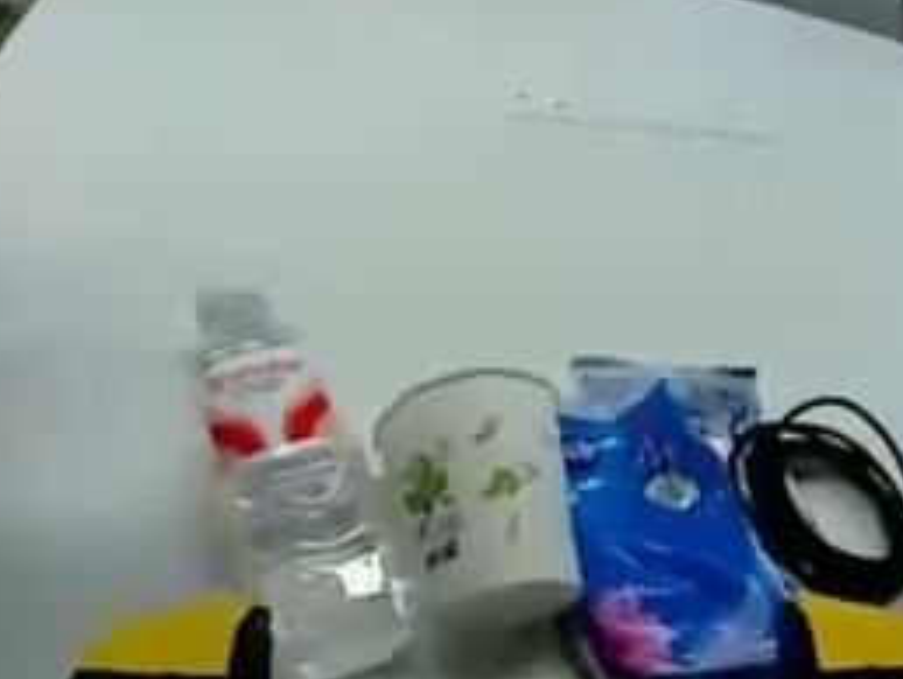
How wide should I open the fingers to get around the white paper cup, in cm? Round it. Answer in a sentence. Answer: It measures about 5 cm.
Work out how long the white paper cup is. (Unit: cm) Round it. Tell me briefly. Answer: 9 cm.
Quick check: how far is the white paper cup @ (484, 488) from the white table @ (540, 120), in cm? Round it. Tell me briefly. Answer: Straight line: 43 cm.
